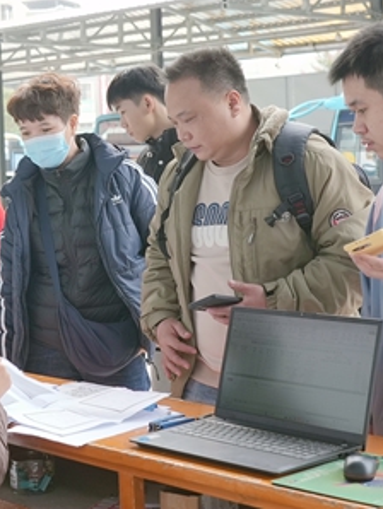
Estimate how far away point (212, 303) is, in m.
2.325
